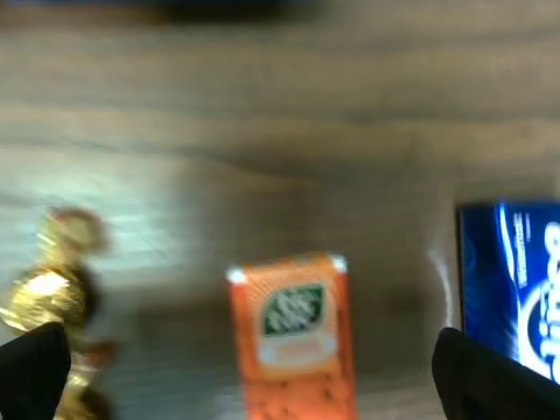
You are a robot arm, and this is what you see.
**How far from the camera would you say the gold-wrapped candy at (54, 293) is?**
It's 0.115 meters away.

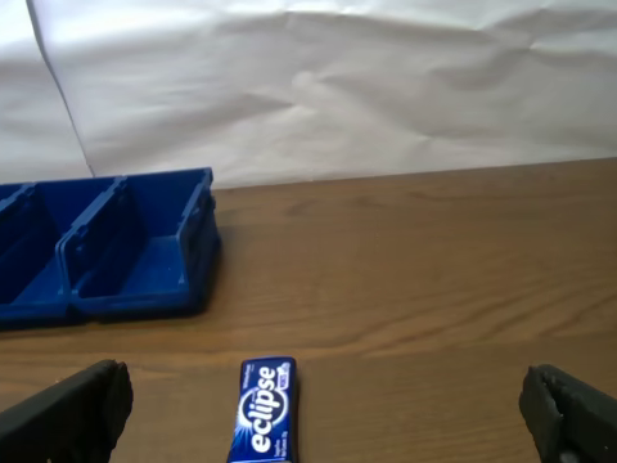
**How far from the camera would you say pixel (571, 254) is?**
It's 0.417 meters away.

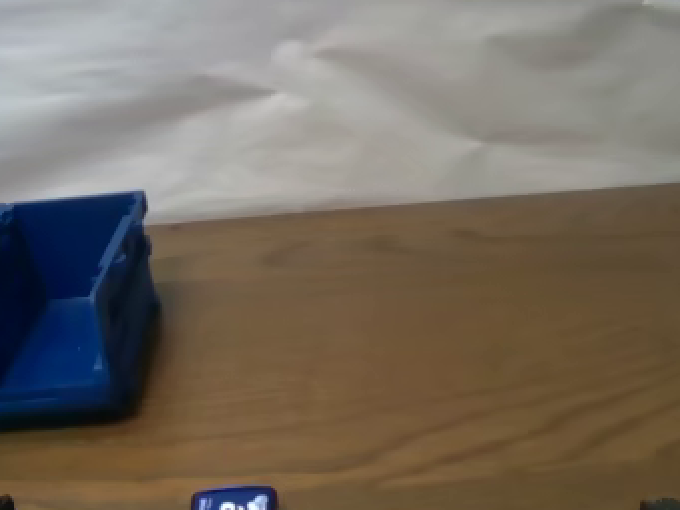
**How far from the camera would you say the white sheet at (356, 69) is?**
It's 0.568 meters away.

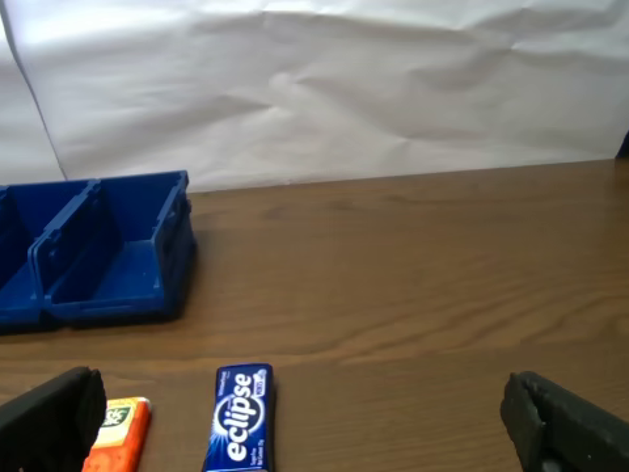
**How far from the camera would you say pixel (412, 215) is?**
It's 0.530 meters away.

